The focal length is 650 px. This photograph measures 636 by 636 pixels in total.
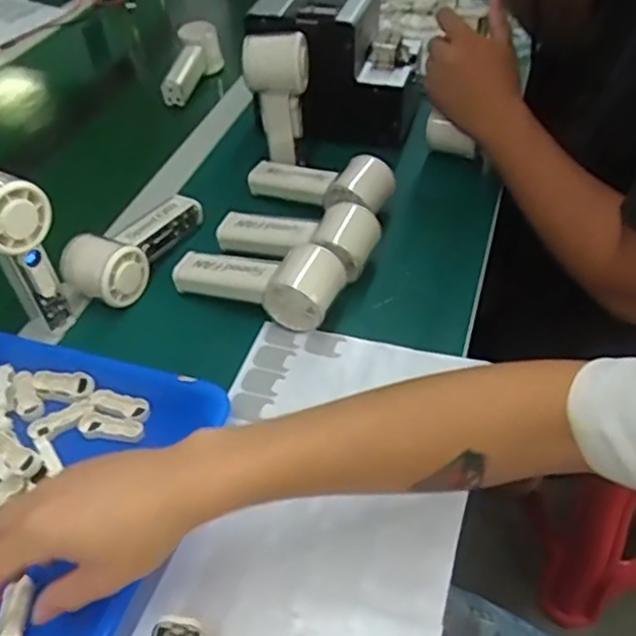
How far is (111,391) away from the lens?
0.520m

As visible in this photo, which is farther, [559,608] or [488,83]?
[559,608]

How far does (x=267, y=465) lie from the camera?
13.84 inches

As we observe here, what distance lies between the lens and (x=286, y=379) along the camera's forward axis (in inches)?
20.89

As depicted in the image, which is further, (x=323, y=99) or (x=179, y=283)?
(x=323, y=99)

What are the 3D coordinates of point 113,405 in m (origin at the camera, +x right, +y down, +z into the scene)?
(-0.162, 0.070, 0.513)

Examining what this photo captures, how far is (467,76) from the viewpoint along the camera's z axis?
0.640 meters

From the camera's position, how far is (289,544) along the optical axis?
437 mm

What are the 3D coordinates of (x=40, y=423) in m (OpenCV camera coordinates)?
(-0.217, 0.083, 0.507)

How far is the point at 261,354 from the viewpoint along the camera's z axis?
548mm

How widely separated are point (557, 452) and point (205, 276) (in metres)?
0.346

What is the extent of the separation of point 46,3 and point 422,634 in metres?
1.268

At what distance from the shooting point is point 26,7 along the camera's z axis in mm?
1177

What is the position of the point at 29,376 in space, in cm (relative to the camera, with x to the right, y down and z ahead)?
(-24.0, 4.9, 53.9)

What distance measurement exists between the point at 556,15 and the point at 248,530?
640mm

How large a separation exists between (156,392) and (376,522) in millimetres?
199

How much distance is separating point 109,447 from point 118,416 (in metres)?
0.026

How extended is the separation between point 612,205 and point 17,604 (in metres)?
0.557

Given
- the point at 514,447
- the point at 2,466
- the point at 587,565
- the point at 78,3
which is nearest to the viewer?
the point at 514,447

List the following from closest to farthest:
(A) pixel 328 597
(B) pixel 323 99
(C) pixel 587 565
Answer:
(A) pixel 328 597
(B) pixel 323 99
(C) pixel 587 565

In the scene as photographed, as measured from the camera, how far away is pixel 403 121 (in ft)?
2.485

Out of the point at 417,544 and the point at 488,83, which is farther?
the point at 488,83

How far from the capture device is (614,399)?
32.6 cm
